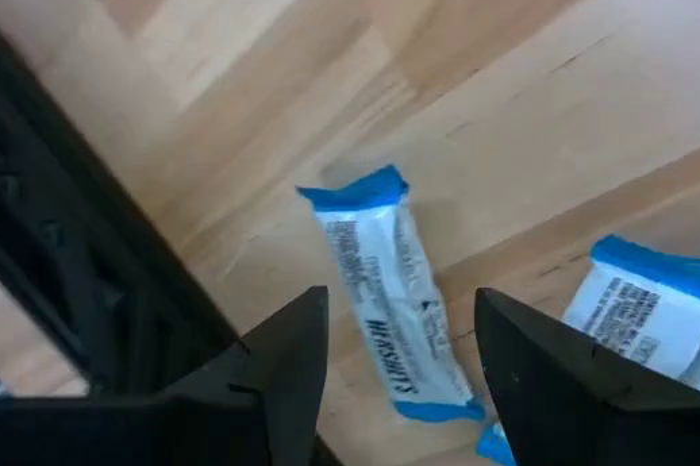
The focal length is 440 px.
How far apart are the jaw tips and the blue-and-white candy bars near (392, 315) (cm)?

around 2.7 cm

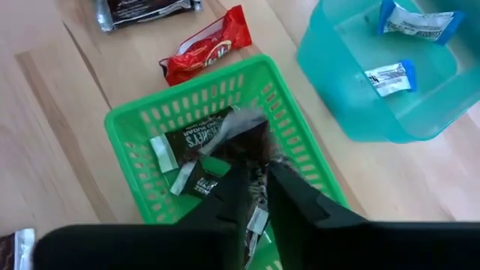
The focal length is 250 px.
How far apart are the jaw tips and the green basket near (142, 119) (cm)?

around 9.3 cm

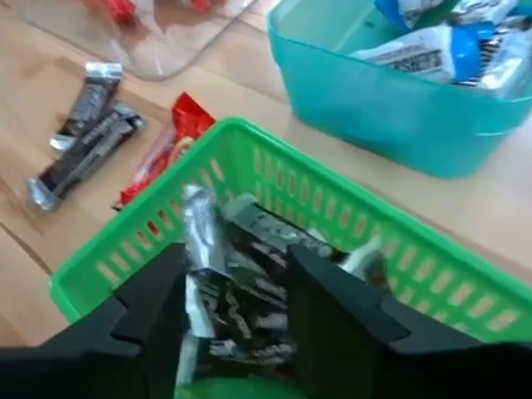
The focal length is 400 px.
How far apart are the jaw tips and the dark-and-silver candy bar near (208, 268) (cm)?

around 5.9 cm

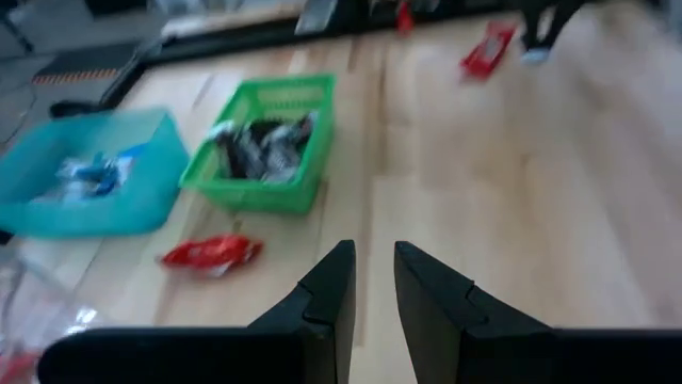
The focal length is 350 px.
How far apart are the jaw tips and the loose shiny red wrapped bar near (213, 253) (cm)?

around 21.6 cm

